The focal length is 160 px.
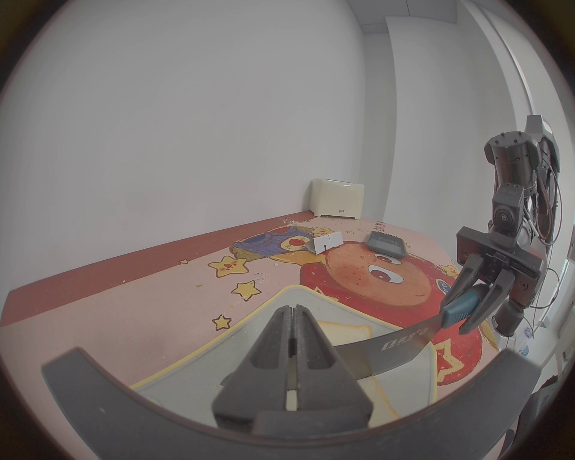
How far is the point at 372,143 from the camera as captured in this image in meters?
1.24

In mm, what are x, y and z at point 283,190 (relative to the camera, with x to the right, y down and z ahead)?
(-16, -144, 568)

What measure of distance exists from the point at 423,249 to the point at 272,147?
0.58 metres

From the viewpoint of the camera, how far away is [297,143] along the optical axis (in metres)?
0.56

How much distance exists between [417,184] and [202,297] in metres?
1.55

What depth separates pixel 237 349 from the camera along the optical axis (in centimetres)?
11.4

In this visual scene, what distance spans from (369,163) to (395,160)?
0.847 feet

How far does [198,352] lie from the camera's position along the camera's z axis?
0.10 m

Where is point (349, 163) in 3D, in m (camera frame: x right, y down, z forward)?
(0.463, -0.495, 1.079)

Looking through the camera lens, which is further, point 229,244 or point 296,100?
point 296,100

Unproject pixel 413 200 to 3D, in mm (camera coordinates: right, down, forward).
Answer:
(1079, -244, 1102)

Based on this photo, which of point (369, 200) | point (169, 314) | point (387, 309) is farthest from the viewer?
point (369, 200)

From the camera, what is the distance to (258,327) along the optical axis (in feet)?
0.46

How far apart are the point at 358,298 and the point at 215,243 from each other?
286 millimetres

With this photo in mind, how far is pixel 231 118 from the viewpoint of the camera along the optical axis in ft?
1.06

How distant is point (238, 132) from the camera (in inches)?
13.84

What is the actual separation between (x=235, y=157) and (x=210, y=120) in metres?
0.11

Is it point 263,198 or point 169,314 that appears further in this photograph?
point 263,198

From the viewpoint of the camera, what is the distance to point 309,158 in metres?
0.65

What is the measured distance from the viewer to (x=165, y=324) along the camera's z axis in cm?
11.9

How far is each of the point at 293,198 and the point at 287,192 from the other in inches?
1.89

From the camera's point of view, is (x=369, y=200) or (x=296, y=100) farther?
(x=369, y=200)

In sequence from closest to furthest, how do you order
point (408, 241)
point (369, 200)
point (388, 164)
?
1. point (408, 241)
2. point (388, 164)
3. point (369, 200)
